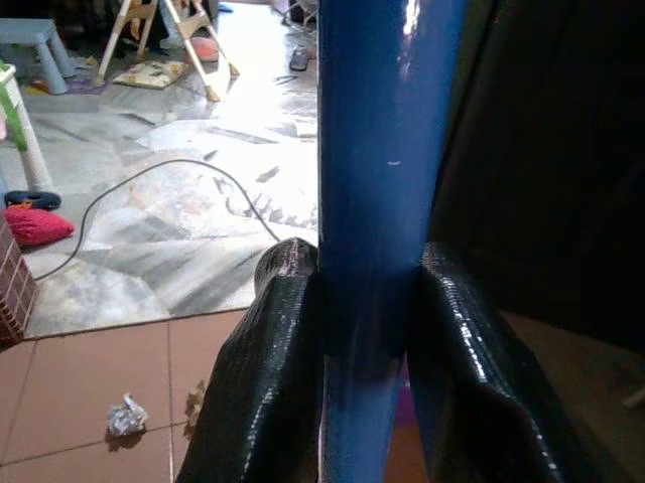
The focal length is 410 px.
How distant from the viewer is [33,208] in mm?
1266

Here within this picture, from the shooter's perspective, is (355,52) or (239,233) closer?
(355,52)

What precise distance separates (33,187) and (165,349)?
2.563 ft

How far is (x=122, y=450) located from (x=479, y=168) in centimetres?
98.0

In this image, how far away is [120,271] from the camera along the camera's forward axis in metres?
1.148

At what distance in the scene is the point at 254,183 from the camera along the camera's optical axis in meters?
1.584

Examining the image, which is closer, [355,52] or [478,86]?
[355,52]

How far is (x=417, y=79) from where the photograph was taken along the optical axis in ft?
0.204

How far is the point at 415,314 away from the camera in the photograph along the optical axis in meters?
0.084

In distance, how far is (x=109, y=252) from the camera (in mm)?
1204

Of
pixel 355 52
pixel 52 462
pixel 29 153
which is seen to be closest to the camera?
pixel 355 52

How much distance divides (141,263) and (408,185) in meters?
1.239

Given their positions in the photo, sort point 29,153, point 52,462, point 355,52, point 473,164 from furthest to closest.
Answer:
point 29,153, point 473,164, point 52,462, point 355,52

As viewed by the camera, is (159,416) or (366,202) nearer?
(366,202)

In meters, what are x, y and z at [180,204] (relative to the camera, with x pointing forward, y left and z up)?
(1.426, 0.496, 0.106)

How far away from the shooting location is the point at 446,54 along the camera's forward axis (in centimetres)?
6.3

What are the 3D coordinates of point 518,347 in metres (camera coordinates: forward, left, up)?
(0.063, -0.030, -0.017)

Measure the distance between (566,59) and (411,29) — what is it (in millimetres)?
973

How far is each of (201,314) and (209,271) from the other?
0.160 meters

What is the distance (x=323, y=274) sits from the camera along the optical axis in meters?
0.081

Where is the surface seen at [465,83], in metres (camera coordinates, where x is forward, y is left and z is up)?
(0.901, -0.312, 0.336)

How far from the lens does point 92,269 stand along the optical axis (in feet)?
3.753
